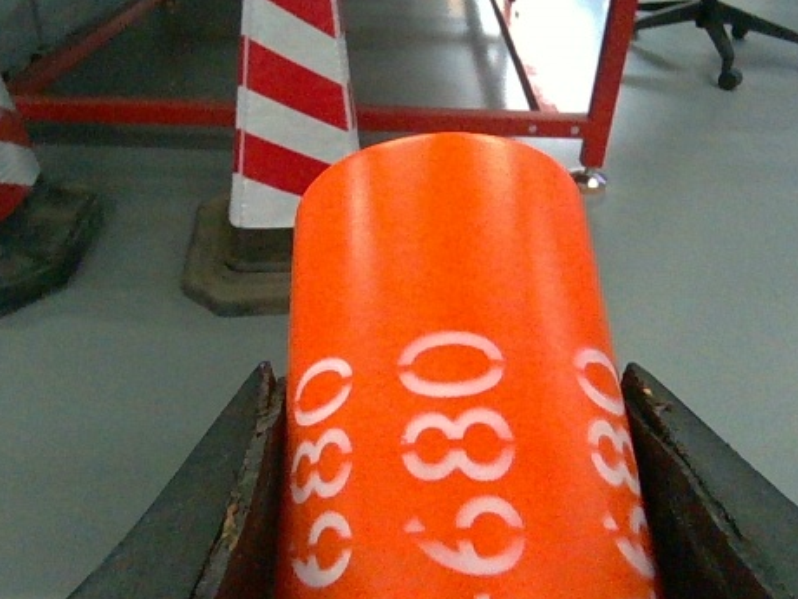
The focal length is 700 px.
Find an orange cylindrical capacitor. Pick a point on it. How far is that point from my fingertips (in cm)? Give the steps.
Where the fingertips would meet: at (448, 394), depth ~ 10.0 cm
Orange cylindrical capacitor: at (455, 410), depth ~ 7.1 cm
Ahead = object depth - fingertip depth = 7.1 - 10.0 = -2.9 cm
Right of the fingertips ~ -0.2 cm
Down from the fingertips ~ -0.5 cm
Total distance = sqrt(ahead**2 + right**2 + down**2) = sqrt((-2.9)**2 + (-0.2)**2 + (-0.5)**2) = 2.9 cm
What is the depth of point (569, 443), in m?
0.073
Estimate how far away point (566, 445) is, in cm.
7.3
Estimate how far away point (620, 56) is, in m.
1.249
